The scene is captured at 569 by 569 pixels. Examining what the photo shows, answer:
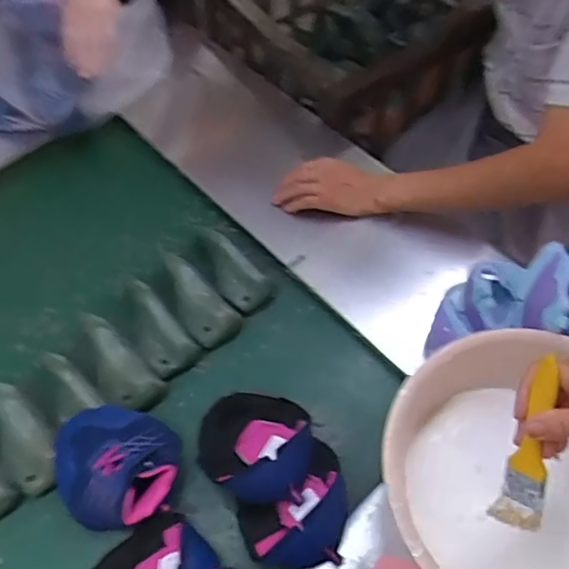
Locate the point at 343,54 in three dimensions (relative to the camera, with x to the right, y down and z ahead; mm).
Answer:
(151, -586, 1481)

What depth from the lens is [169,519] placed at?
0.699m

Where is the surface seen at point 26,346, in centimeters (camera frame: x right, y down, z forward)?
(-36.9, 8.9, 83.2)

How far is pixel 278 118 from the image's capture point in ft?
3.322

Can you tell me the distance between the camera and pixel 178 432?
0.760 meters

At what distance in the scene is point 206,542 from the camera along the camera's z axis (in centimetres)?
68.3

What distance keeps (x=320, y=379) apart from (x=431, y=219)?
0.318 meters

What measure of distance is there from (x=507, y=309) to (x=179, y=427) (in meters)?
0.442

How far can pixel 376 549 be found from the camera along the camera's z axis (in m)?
0.654

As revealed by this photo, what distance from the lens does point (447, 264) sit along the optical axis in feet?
2.877

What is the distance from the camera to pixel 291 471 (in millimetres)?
658

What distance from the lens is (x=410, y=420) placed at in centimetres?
62.4

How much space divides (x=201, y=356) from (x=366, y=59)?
3.448 ft

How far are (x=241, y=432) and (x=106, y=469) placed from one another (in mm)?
166

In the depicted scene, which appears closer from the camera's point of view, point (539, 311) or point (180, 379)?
point (539, 311)

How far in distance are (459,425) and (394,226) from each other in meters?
0.330

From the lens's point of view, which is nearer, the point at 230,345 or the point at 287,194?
the point at 230,345

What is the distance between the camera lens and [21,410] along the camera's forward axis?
0.730 metres

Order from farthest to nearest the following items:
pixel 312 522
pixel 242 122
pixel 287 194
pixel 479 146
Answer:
pixel 479 146 → pixel 242 122 → pixel 287 194 → pixel 312 522

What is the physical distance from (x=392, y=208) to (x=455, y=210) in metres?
0.097

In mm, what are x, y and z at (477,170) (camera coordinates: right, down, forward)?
(271, -161, 816)

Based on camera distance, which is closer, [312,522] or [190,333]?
[312,522]

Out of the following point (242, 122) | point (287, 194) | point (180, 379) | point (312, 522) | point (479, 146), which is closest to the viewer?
point (312, 522)
